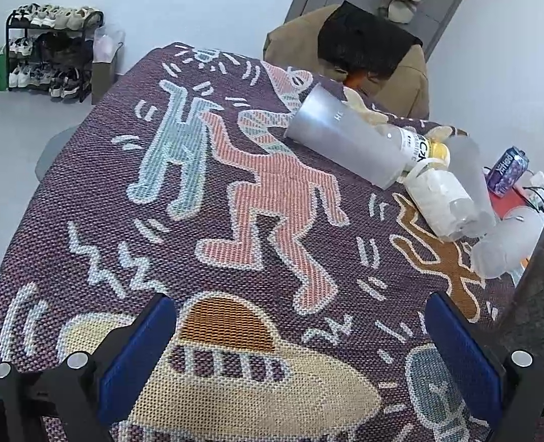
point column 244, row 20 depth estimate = 1447 mm
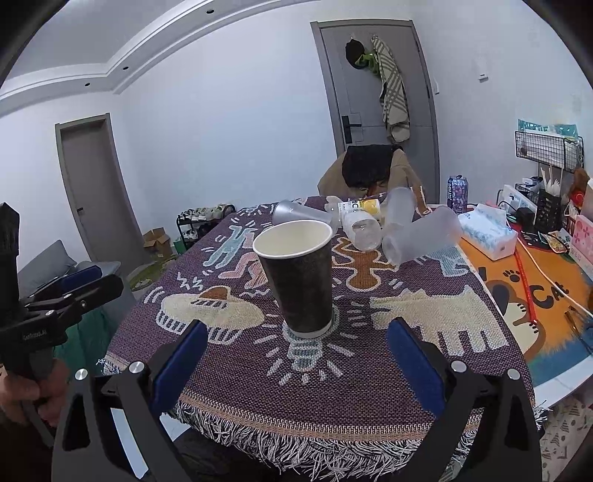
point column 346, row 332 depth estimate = 284 mm
